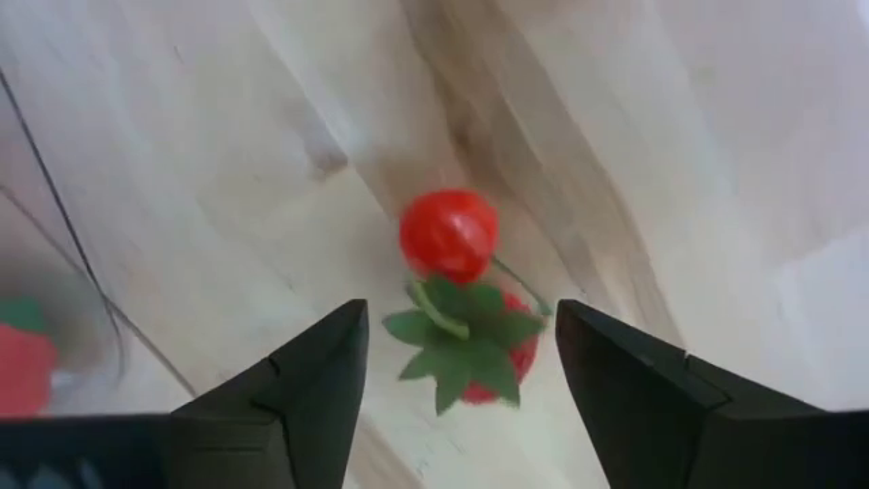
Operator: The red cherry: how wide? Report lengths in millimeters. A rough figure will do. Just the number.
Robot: 25
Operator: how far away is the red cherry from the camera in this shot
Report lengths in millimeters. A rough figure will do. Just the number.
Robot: 109
